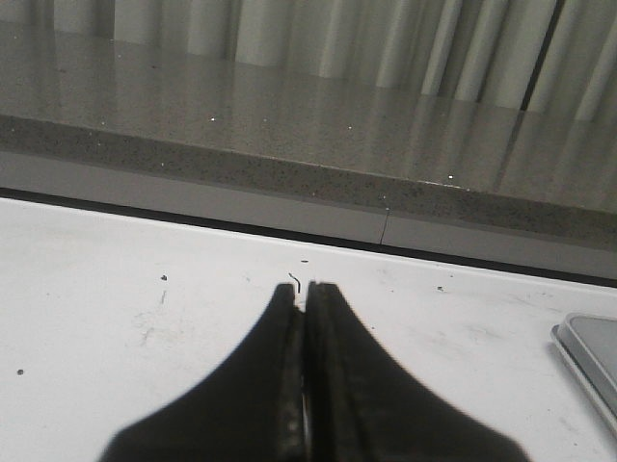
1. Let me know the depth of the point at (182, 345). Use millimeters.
about 364mm
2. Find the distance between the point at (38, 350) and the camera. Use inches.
about 13.2in
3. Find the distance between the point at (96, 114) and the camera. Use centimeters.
about 54.7cm
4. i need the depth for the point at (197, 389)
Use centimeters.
about 7.2cm
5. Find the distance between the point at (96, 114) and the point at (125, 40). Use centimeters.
about 65.2cm
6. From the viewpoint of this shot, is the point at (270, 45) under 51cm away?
nope
